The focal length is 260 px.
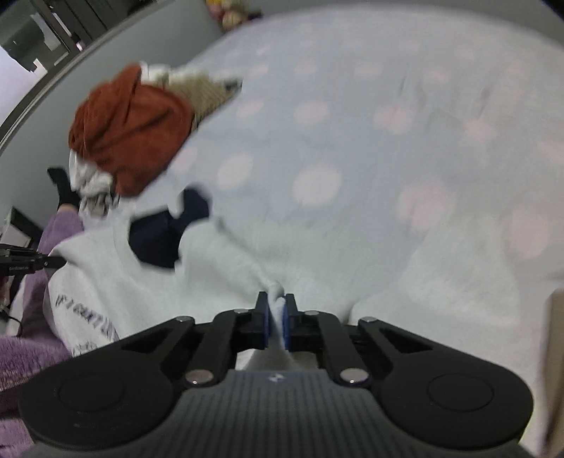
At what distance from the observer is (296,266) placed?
0.977ft

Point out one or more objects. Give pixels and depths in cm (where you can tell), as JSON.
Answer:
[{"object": "sweatshirt", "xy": [219, 267]}, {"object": "bed sheet", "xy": [387, 148], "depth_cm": 33.7}]

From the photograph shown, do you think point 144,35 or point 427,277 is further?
point 144,35

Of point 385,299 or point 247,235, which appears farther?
point 247,235

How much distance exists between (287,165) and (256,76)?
1.333 ft

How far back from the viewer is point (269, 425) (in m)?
0.041

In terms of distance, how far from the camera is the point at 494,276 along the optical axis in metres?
0.203

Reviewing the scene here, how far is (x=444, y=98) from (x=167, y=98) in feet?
1.903

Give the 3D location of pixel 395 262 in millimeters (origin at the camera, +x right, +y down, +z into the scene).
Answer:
(121, 29, 257)

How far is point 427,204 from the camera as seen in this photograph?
0.901 ft

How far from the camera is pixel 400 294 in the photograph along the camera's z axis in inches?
9.44

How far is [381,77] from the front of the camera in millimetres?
432

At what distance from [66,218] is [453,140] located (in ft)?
2.743

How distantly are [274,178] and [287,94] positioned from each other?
0.808 feet

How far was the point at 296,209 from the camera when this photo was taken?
1.116ft

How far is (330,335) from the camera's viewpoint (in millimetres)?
79

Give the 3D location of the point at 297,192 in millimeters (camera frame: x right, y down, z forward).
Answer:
(23, -58, 354)

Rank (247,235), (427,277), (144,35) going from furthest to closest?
(144,35) > (247,235) > (427,277)
